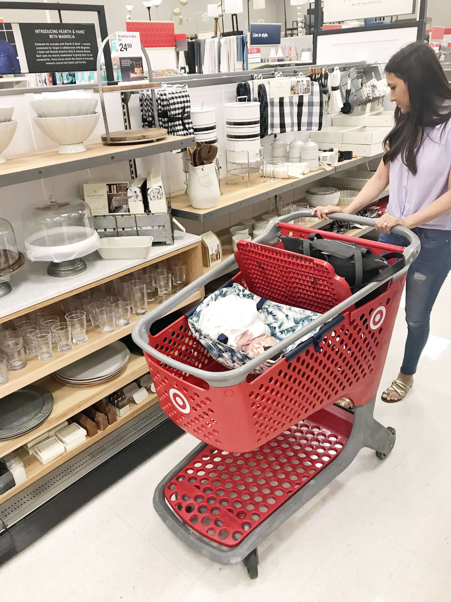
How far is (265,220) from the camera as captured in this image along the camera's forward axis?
3230 millimetres

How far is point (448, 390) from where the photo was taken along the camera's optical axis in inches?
101

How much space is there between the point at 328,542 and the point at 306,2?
28.0 feet

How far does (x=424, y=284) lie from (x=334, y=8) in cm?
302

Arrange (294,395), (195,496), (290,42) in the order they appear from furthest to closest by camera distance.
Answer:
(290,42), (195,496), (294,395)

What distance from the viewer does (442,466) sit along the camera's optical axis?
210 cm

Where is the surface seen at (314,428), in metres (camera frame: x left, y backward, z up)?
(-0.39, -2.05, -0.56)

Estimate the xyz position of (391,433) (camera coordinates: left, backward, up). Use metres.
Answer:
(-0.74, -2.11, -0.59)

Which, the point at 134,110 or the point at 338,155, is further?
the point at 338,155

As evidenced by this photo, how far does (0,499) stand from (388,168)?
217 centimetres

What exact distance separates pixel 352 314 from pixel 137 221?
3.70 ft

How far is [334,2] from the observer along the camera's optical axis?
4.00 metres

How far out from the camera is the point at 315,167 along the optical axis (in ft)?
10.4

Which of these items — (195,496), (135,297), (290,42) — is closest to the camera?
(195,496)

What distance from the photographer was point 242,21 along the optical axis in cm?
1160

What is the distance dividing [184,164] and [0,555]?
1937 millimetres

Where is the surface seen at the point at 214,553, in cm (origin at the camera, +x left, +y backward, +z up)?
(4, -157, -84)

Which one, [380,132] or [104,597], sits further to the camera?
[380,132]

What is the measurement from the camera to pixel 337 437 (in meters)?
1.99

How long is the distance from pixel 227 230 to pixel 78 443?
1.77 m

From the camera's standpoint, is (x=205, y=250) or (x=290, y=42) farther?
(x=290, y=42)

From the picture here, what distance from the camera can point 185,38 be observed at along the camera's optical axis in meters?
4.30

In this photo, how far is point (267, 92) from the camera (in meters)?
2.94
